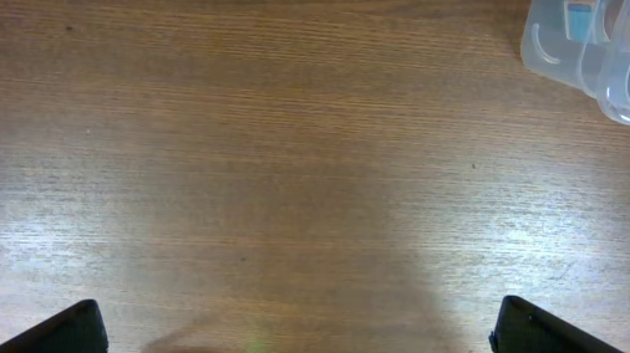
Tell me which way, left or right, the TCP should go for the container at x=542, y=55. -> I'm going with right.
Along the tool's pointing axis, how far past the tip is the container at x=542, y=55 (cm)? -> Approx. 18.0 centimetres.
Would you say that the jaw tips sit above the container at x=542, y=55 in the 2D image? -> No.
